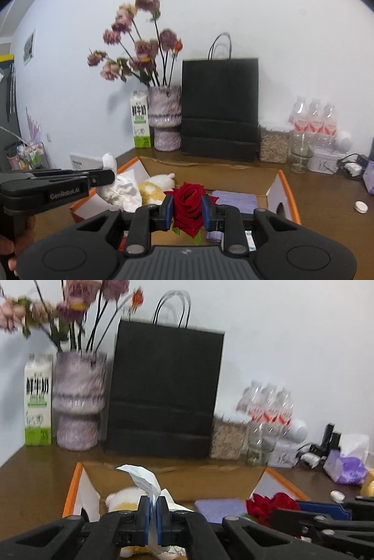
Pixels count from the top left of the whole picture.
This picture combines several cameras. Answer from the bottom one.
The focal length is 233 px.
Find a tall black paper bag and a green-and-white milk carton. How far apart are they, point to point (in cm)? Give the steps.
Tall black paper bag: pixel (165, 391), depth ≈ 53.6 cm
Green-and-white milk carton: pixel (38, 400), depth ≈ 52.3 cm
Offset in the image plane ≈ 31.4 cm
Depth offset = 53.6 − 52.3 = 1.3 cm
Distance = √(offset in the image plane² + depth offset²) = √(31.4² + 1.3²) = 31.4 cm
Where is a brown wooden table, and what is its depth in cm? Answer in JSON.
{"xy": [14, 485], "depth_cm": 37.3}
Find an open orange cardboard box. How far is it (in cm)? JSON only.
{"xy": [72, 488], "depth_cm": 26.5}
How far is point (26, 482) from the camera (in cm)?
38.8
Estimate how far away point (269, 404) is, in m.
0.650
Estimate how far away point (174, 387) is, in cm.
53.4
